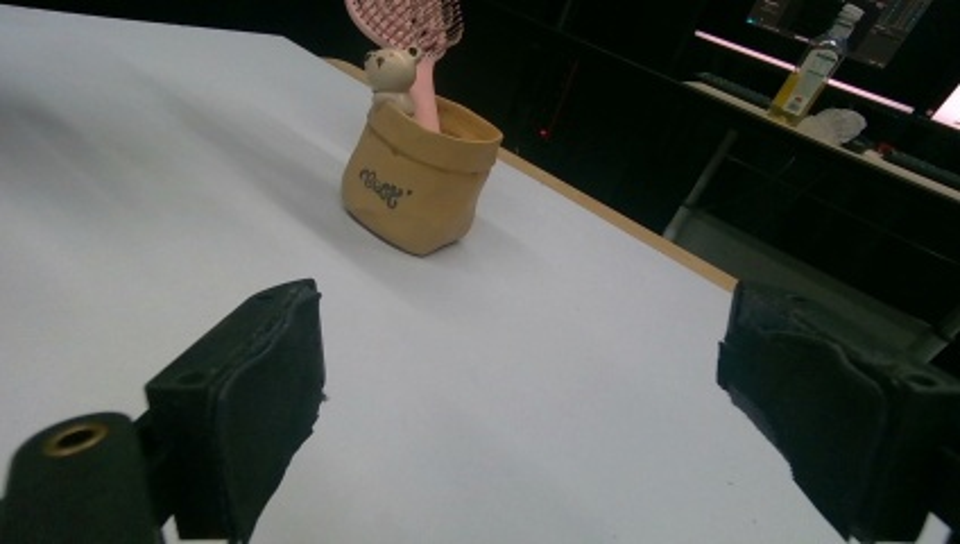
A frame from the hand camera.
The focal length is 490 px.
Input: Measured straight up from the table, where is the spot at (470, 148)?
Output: 7.3 cm
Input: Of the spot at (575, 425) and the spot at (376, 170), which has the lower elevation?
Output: the spot at (575, 425)
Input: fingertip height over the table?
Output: 9.6 cm
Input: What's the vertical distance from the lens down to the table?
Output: 15.6 cm
